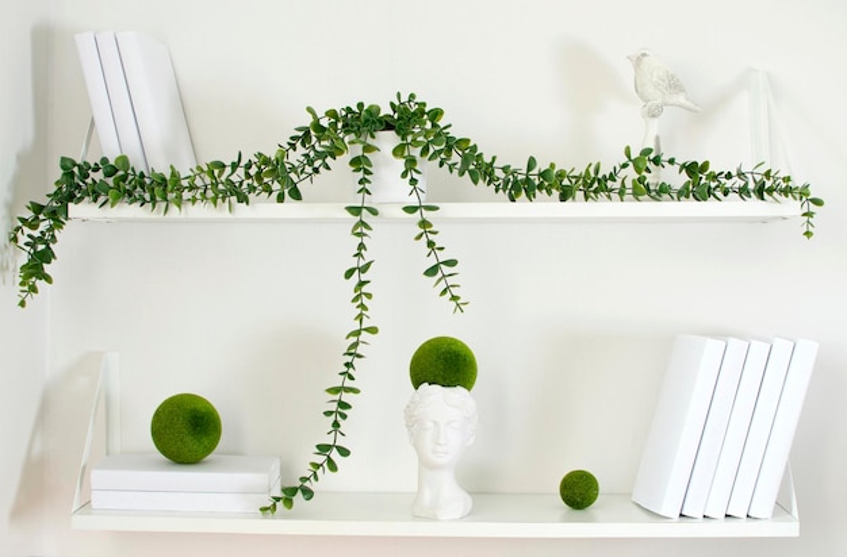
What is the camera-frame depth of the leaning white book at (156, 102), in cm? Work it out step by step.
Opposite edges: (133, 31), (167, 170)
True size across the line of sight ≈ 18.5 cm
Size in pixels = √((167 - 133)² + (170 - 31)²) = 143 px
Focal length ≈ 920 px
Distance = focal length · true size / size in pixels = 920 · 18.5 / 143 = 119.0 cm
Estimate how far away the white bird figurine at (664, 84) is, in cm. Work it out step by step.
Opposite edges: (637, 52), (660, 116)
True size across the line of sight ≈ 8.8 cm
Size in pixels = √((660 - 637)² + (116 - 52)²) = 68 px
Distance = focal length · true size / size in pixels = 920 · 8.8 / 68 = 119.1 cm
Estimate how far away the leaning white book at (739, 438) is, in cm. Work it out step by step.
Opposite edges: (760, 341), (713, 517)
True size across the line of sight ≈ 22.4 cm
Size in pixels = √((760 - 713)² + (517 - 341)²) = 182 px
Distance = focal length · true size / size in pixels = 920 · 22.4 / 182 = 113.2 cm
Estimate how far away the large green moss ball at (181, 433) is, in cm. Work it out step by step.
Opposite edges: (150, 428), (222, 428)
True size across the line of sight ≈ 9.3 cm
Size in pixels = 222 - 150 = 72 px
Distance = focal length · true size / size in pixels = 920 · 9.3 / 72 = 118.8 cm
